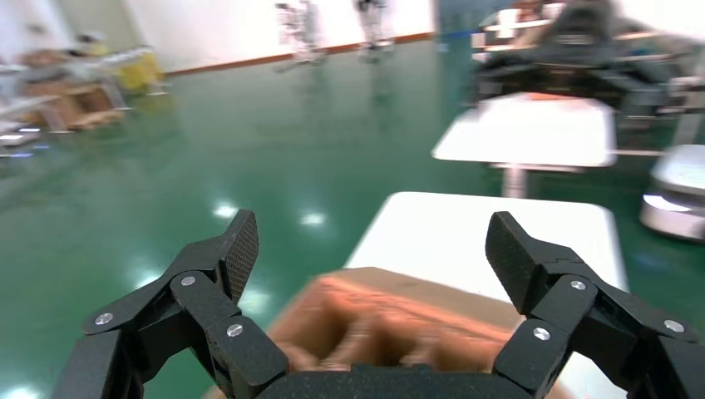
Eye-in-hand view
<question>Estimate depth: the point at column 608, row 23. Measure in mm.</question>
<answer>301</answer>
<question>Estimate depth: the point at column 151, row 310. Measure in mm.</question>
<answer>99</answer>
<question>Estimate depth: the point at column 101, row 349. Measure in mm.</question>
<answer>82</answer>
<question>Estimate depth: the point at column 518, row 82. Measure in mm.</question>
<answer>300</answer>
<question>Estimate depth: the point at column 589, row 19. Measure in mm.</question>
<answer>303</answer>
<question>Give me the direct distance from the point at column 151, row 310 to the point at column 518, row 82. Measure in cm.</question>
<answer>30.8</answer>
